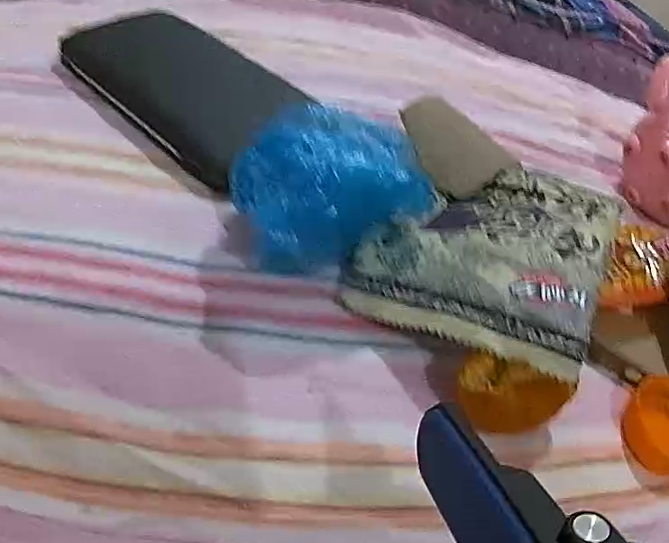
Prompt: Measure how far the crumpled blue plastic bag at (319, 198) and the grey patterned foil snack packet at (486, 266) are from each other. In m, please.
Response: 0.061 m

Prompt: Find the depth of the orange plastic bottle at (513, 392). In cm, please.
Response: 16.3 cm

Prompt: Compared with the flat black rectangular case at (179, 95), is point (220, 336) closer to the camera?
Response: yes

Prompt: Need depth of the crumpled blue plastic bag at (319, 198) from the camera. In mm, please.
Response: 175 mm

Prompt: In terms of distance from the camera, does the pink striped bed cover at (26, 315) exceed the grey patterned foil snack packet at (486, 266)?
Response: no

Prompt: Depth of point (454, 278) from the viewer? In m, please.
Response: 0.184 m

